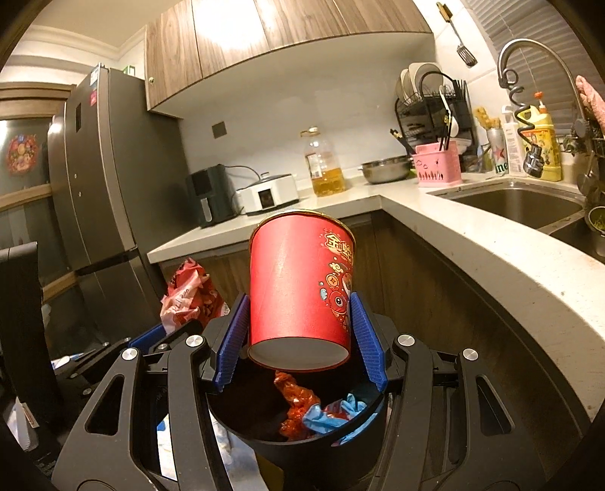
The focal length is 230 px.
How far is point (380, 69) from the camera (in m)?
1.014
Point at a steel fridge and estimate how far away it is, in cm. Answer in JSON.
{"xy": [116, 157], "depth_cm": 71.6}
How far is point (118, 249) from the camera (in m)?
0.742
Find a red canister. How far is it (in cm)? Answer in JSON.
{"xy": [301, 251], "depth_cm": 12.1}
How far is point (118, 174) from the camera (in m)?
0.734
